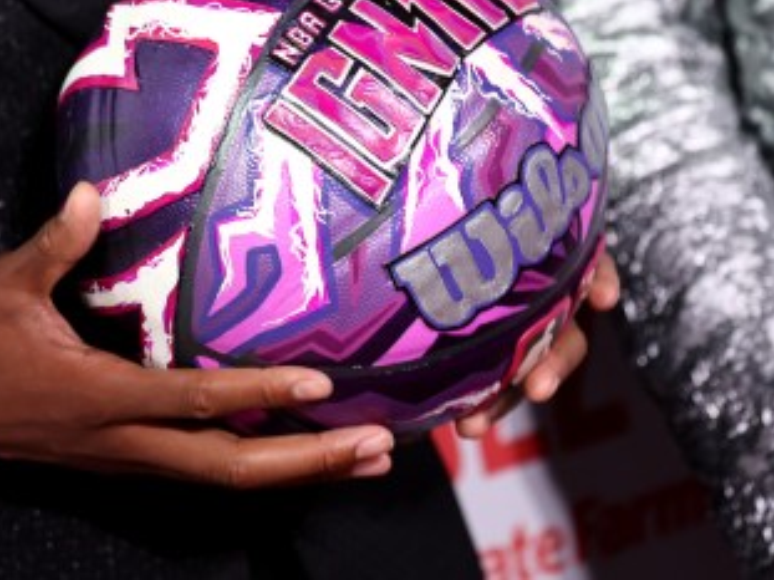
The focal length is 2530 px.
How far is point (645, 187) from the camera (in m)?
1.41
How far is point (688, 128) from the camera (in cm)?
140.7
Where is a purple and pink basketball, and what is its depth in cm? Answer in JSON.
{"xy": [339, 160], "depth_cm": 105.7}
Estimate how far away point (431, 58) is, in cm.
107.8
